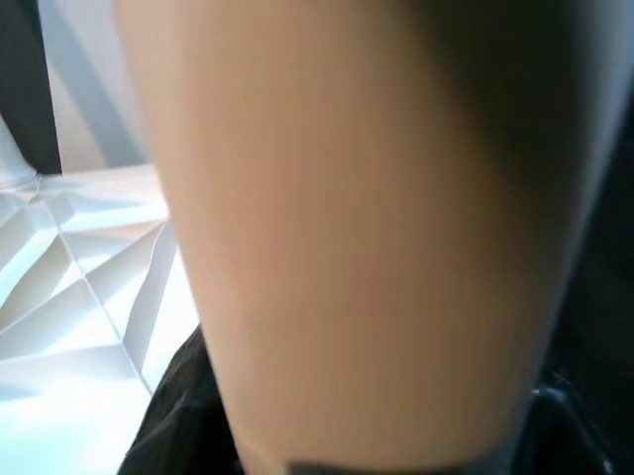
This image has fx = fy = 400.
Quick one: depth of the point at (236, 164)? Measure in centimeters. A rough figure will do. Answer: Approximately 5 cm.
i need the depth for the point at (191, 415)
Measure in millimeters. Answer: Approximately 60 mm.
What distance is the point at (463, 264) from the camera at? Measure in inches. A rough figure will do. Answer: Approximately 2 in.
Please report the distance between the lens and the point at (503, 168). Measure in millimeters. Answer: Approximately 50 mm.
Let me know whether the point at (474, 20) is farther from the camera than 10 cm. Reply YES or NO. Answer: NO.
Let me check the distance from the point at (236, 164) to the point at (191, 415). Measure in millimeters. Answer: Approximately 38 mm.
